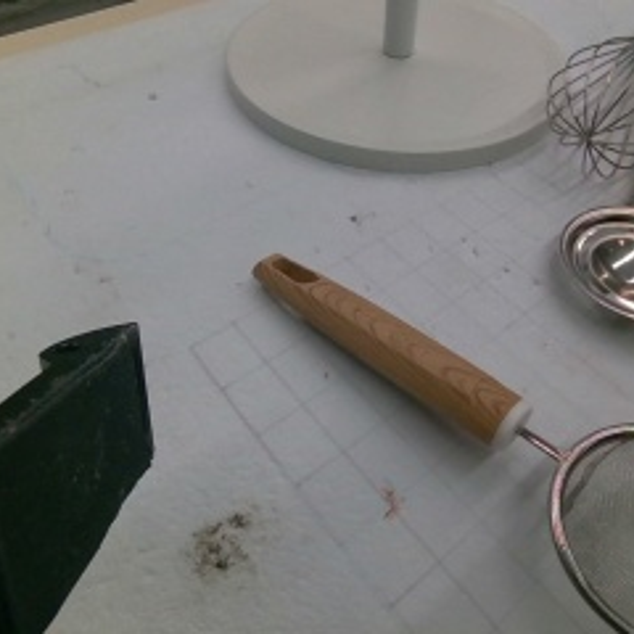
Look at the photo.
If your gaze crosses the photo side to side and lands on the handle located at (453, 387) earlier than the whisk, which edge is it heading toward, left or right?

right

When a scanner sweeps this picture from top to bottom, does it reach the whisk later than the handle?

no

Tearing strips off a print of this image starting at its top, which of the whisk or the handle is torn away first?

the whisk

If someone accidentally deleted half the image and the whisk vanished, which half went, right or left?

right

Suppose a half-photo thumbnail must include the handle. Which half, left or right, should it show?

right

